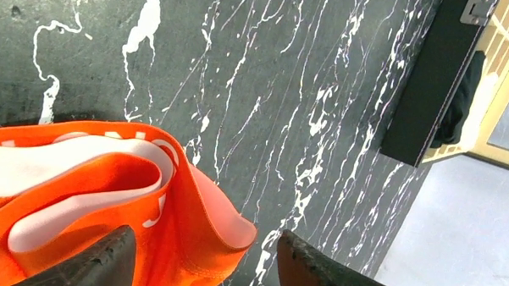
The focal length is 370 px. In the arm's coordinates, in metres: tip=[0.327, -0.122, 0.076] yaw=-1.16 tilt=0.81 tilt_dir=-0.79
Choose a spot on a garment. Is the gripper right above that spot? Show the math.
Garment: pixel (447, 135)
Where the gripper would land: (204, 231)
Offset right in the image ≈ 0.368 m
Offset up in the image ≈ -0.083 m (measured parallel to the ground, though from here the point appears above the landing spot)
Image right, in the arm's axes = (cos(yaw), sin(yaw)) = (cos(-1.16), sin(-1.16)) = (0.399, -0.917)
Image up, in the arm's axes = (-sin(yaw), cos(yaw)) = (0.917, 0.399)
Move = offset right × image right + offset up × image up = 0.368 × (0.399, -0.917) + (-0.083) × (0.917, 0.399) = (0.071, -0.371) m
Goal = tip + move = (0.327, -0.122) + (0.071, -0.371) = (0.398, -0.493) m
Distance to move = √(0.071² + (-0.371)²) = 0.378 m
Lined up (within 0.02 m)? 0.378 ≥ 0.02, so no
